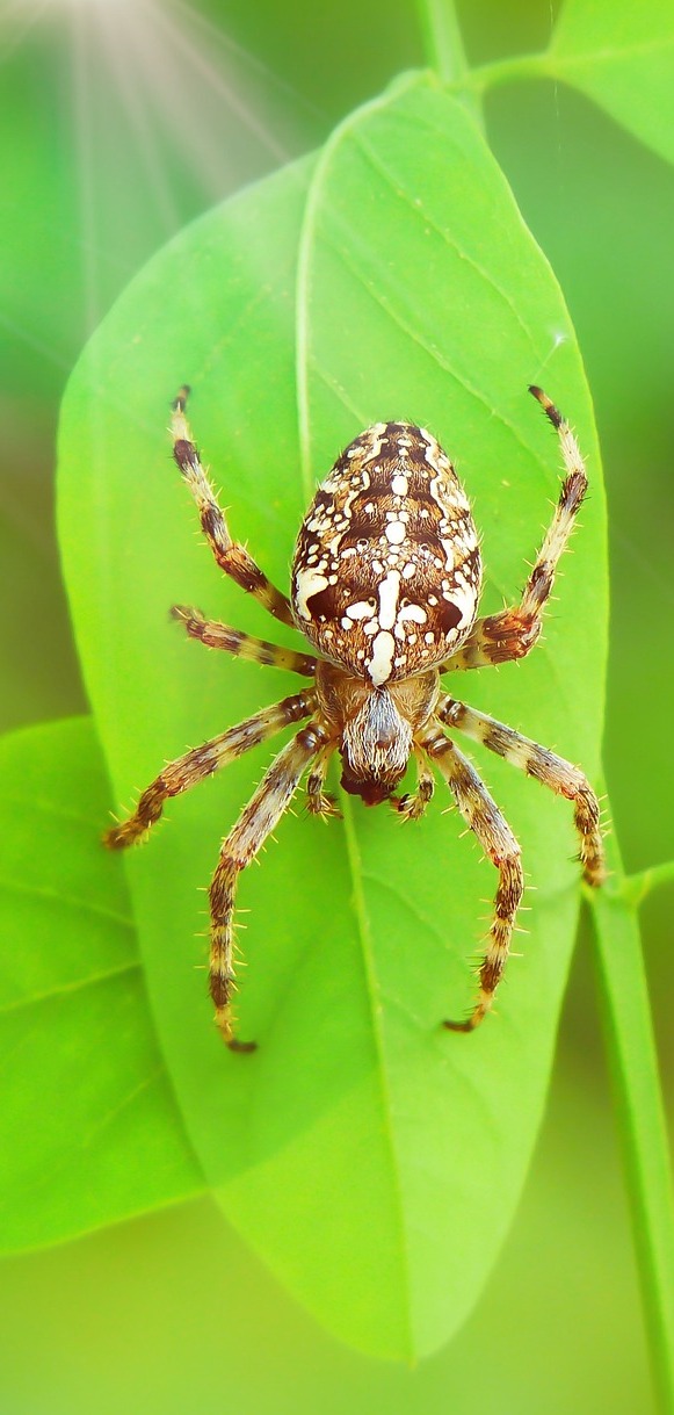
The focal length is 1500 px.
- larger_object the garden spider @ (x=376, y=670) or the large green leaf @ (x=367, y=892): The large green leaf
- the large green leaf @ (x=367, y=892) real width: 1.8 cm
- estimated width of the garden spider @ (x=376, y=670): 1.6 cm
